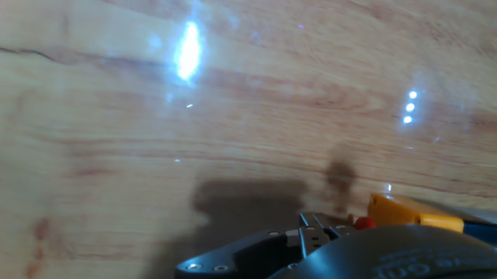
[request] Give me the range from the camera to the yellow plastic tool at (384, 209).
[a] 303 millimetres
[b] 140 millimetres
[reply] [a]
